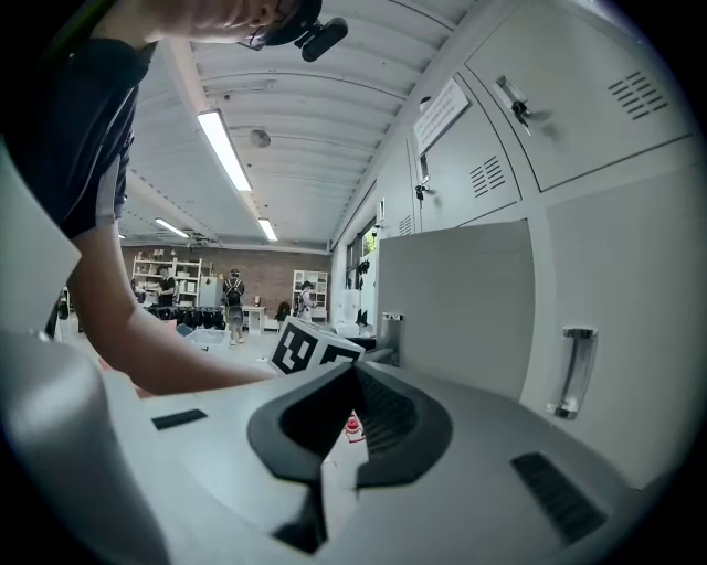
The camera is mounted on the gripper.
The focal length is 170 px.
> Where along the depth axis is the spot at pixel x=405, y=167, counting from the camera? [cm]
49.1
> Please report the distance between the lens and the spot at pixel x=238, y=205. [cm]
269.1
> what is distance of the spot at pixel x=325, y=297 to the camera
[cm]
457.9
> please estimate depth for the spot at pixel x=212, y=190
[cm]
209.9
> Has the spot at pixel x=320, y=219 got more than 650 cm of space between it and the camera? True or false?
false
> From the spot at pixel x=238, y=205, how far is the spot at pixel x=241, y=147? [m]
1.572
